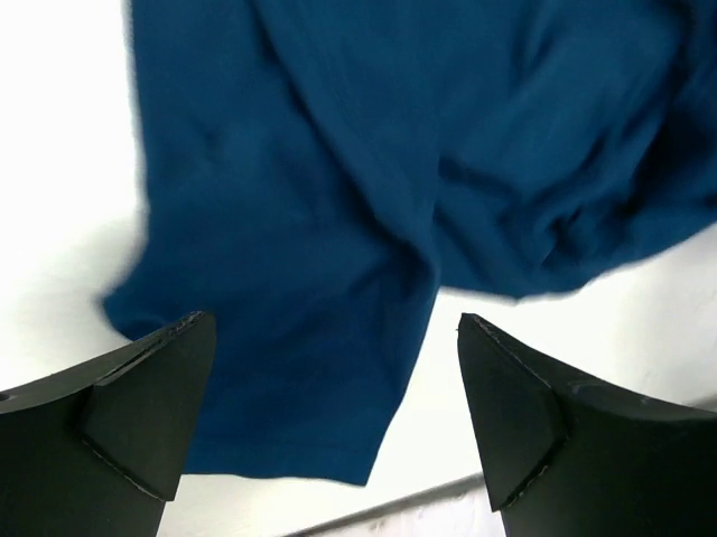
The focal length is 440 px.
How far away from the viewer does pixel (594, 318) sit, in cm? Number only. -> 32.0
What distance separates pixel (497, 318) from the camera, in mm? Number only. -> 291
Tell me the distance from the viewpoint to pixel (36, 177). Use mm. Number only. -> 187
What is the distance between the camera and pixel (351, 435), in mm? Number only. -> 278
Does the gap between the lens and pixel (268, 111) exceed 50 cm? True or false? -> False
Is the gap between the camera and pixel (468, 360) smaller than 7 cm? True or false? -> False
